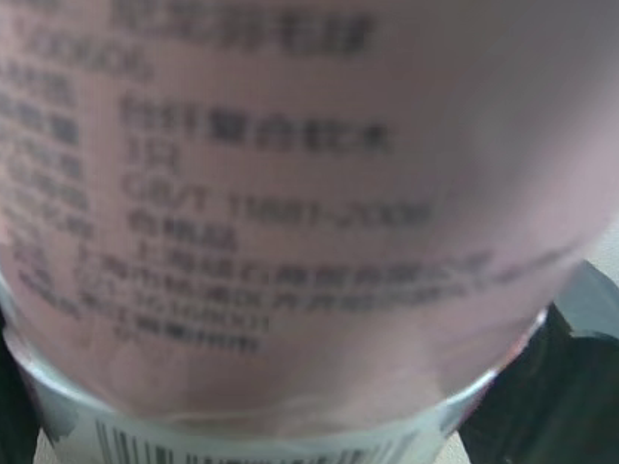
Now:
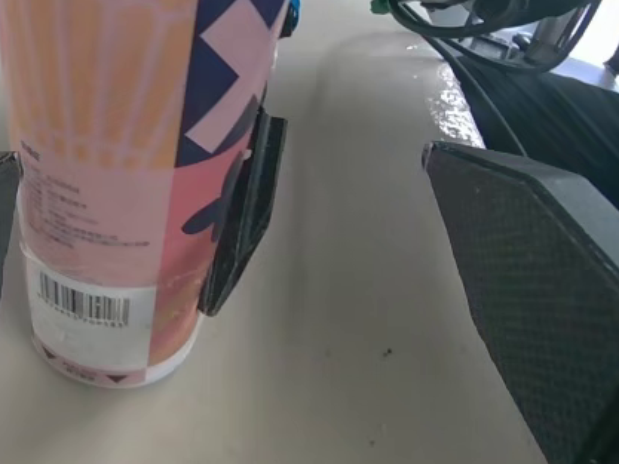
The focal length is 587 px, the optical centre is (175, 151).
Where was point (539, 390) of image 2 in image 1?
on the gripper
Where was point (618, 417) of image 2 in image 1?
on the gripper
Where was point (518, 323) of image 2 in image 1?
on the gripper
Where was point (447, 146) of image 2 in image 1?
on the gripper
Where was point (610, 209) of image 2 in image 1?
on the gripper
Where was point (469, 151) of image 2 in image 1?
on the gripper
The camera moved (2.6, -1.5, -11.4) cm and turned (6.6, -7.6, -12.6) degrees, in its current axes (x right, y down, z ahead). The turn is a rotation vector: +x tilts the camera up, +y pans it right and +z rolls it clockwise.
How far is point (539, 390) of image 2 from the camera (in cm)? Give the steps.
Match in image 1: it moves with the camera, so can't triangulate
Depth by eye ≈ 7.0 cm
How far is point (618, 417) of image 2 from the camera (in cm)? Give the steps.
Match in image 1: it moves with the camera, so can't triangulate
Depth by eye ≈ 6.0 cm
